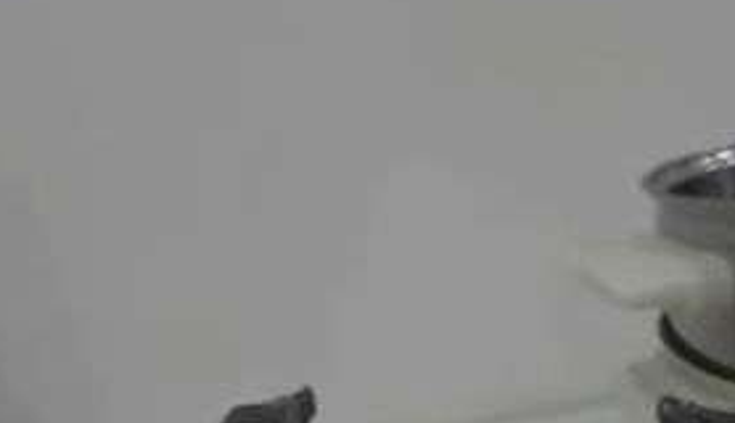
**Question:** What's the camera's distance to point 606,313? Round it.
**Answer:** 71 centimetres.

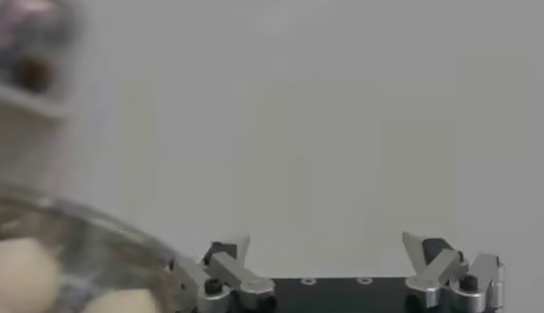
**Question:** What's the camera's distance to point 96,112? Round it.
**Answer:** 94 centimetres.

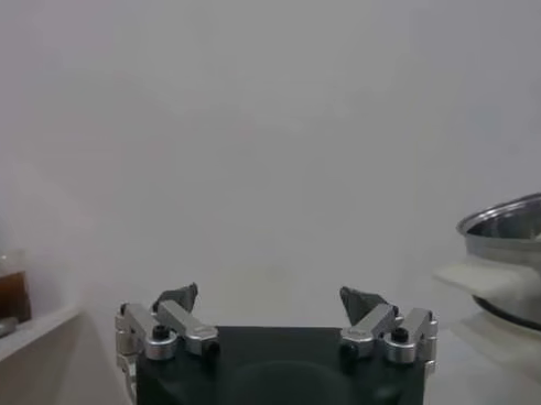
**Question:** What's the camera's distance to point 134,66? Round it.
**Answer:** 65 centimetres.

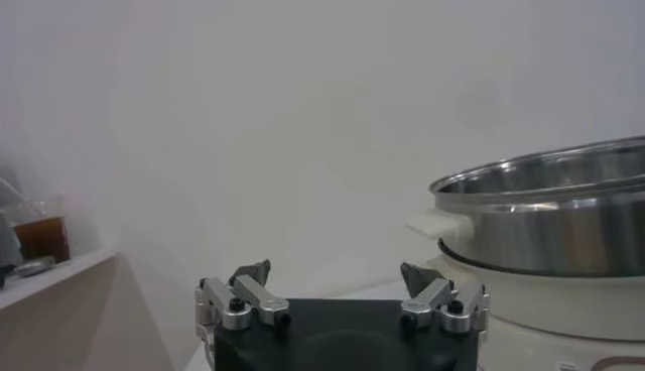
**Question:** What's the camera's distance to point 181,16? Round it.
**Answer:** 65 centimetres.

